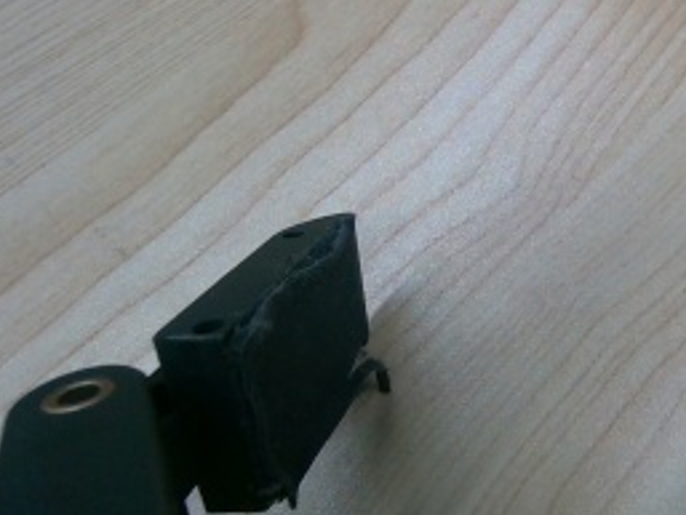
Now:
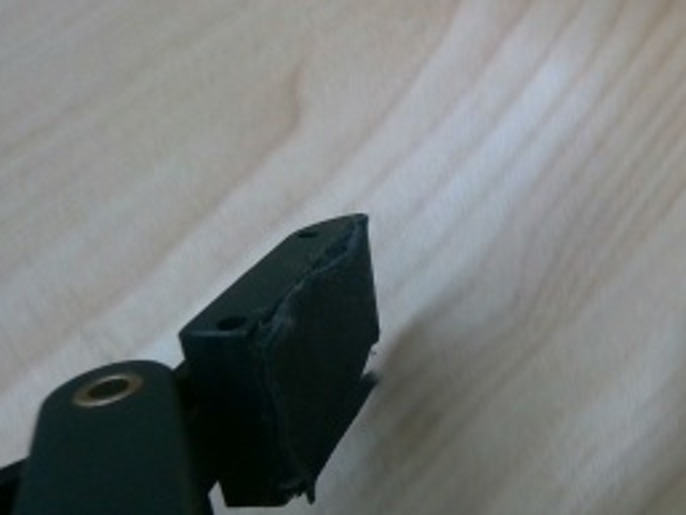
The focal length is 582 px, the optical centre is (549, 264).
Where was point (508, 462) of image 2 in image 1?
[514, 333]
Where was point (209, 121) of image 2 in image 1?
[216, 39]
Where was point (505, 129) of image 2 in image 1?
[503, 35]
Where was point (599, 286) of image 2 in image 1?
[600, 171]
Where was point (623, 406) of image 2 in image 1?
[628, 278]
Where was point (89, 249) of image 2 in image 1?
[102, 154]
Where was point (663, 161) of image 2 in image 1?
[659, 58]
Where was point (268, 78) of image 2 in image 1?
[272, 0]
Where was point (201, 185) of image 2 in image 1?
[209, 95]
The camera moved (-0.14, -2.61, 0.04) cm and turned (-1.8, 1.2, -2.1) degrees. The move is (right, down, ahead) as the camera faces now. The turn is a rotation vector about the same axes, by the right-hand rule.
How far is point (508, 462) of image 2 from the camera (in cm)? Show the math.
Match in image 1: (514, 333)
Lens distortion: small
With the camera's turn undone = (514, 333) rotated by (1.8, -1.2, 2.1) degrees = (500, 313)
Parallax in y = 313 - 462 = -149 px
Pixels from centre = 313 - 264 = 49 px
Depth = (focal length * move down - pixels from centre * move ahead) / parallax = (582 * (-2.61) - 49 * 0.04) / (-149) = (-1519.02 - 1.96) / (-149) = -1520.98 / (-149) = 10.2 cm
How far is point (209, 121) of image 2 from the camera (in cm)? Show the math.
Match in image 1: (216, 39)
Lens distortion: small
With the camera's turn undone = (216, 39) rotated by (1.8, -1.2, 2.1) degrees = (204, 2)
Parallax in y = 2 - 121 = -119 px
Pixels from centre = 2 - 264 = -262 px
Depth = (focal length * move down - pixels from centre * move ahead) / parallax = (582 * (-2.61) - (-262) * 0.04) / (-119) = (-1519.02 - (-10.48)) / (-119) = -1508.54 / (-119) = 12.7 cm
